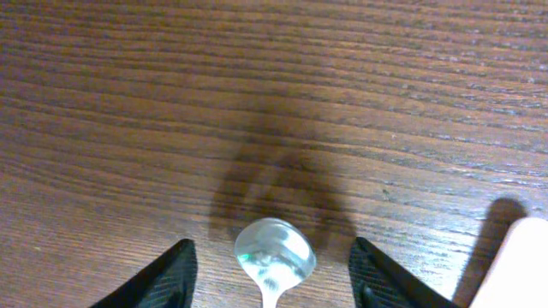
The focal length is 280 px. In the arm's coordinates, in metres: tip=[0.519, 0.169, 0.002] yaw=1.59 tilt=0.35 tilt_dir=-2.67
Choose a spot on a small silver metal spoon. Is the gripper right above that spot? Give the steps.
Small silver metal spoon: at (274, 250)
Going straight down, the gripper lands at: (271, 252)
Gap right in the image ~ 0.002 m
Gap up in the image ~ 0.005 m
Image right, in the arm's axes = (cos(yaw), sin(yaw)) = (cos(1.59), sin(1.59)) = (-0.019, 1.000)
Image up, in the arm's axes = (-sin(yaw), cos(yaw)) = (-1.000, -0.019)
Move = gap right * image right + gap up * image up = 0.002 * (-0.019, 1.000) + 0.005 * (-1.000, -0.019) = (-0.005, 0.002) m
Target = tip + move = (0.519, 0.169) + (-0.005, 0.002) = (0.514, 0.171) m
Length of the move = sqrt((-0.005)**2 + 0.002**2) = 0.005 m
Lined up (within 0.02 m)? 0.005 < 0.02, so yes
